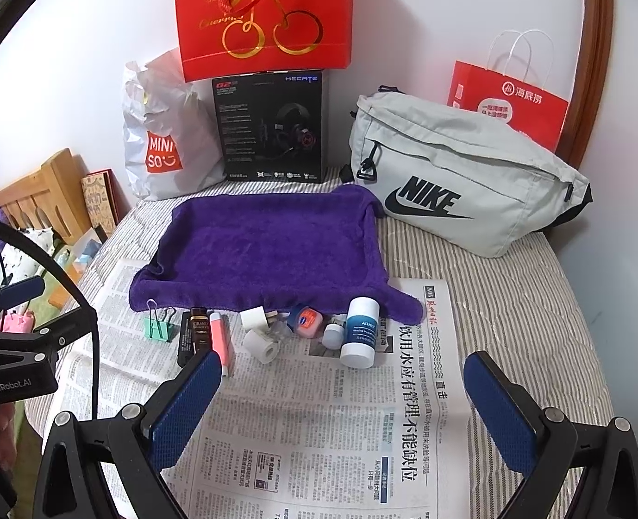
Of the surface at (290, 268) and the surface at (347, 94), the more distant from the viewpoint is the surface at (347, 94).
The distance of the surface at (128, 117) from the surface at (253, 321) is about 48.1cm.
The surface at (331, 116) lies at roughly 54.6cm from the camera.
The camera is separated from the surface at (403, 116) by 39.4cm.
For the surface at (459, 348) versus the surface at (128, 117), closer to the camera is the surface at (459, 348).
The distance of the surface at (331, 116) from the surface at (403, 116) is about 20.2cm.
